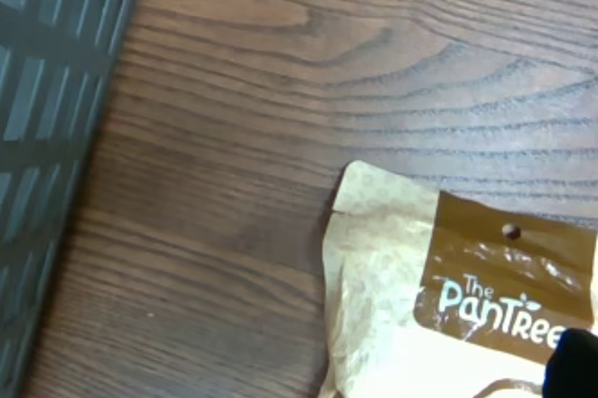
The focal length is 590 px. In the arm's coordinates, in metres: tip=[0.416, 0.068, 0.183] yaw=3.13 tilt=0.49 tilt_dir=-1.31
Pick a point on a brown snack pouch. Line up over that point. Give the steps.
Brown snack pouch: at (463, 280)
Where the gripper would land: (289, 232)
Error right in the picture ≈ 0.075 m
Error up in the picture ≈ -0.015 m
Picture right, in the arm's axes = (cos(yaw), sin(yaw)) = (cos(3.13), sin(3.13)) = (-1.000, 0.012)
Picture up, in the arm's axes = (-sin(yaw), cos(yaw)) = (-0.012, -1.000)
Move = error right × picture right + error up × picture up = 0.075 × (-1.000, 0.012) + (-0.015) × (-0.012, -1.000) = (-0.075, 0.016) m
New position = tip + move = (0.416, 0.068) + (-0.075, 0.016) = (0.341, 0.084) m
Length of the move = √((-0.075)² + 0.016²) = 0.077 m
Lined up to begin with (within 0.02 m)? 0.077 ≥ 0.02, so no
